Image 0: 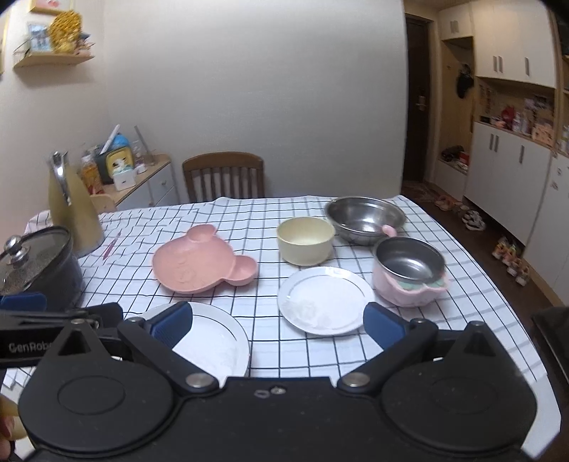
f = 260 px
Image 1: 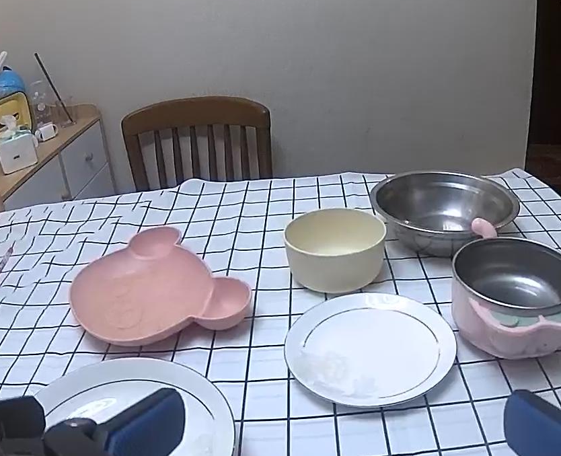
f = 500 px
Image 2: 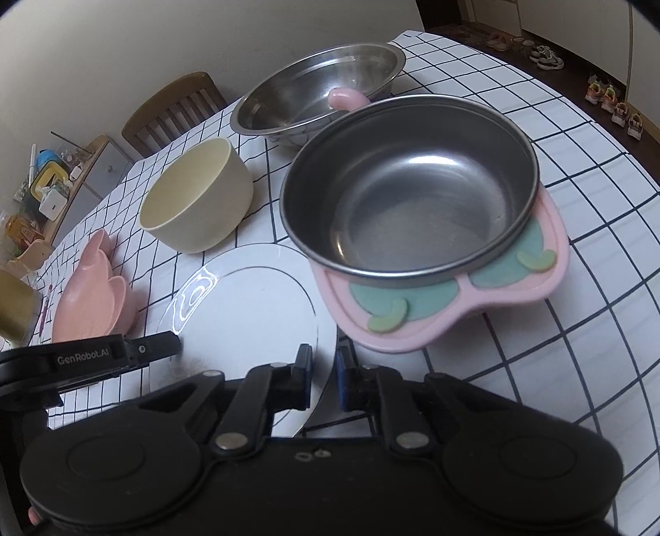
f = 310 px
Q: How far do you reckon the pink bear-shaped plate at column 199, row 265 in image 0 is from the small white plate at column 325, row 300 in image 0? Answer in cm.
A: 26.1
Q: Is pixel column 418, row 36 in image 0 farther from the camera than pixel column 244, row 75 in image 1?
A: yes
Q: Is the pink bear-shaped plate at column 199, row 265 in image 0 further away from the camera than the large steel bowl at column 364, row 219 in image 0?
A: no
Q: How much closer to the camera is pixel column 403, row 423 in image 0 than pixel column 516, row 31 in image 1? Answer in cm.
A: 122.6
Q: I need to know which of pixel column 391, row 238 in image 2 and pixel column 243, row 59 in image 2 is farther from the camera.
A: pixel column 243, row 59 in image 2
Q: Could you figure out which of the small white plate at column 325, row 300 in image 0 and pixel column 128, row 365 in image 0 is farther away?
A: small white plate at column 325, row 300 in image 0
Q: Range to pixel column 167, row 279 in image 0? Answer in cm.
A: 46.5
